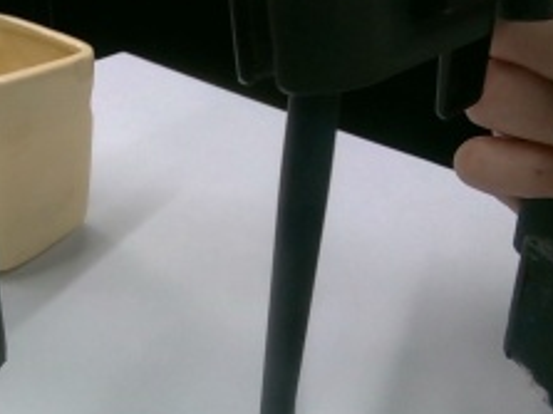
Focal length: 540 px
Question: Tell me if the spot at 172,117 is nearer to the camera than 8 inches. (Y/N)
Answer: N

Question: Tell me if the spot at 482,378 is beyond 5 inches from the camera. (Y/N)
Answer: Y

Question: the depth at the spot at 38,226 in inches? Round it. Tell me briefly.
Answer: 11 inches or so.

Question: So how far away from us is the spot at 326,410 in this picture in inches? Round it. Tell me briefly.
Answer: Roughly 10 inches.

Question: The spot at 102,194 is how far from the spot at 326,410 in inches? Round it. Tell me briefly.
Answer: 8 inches

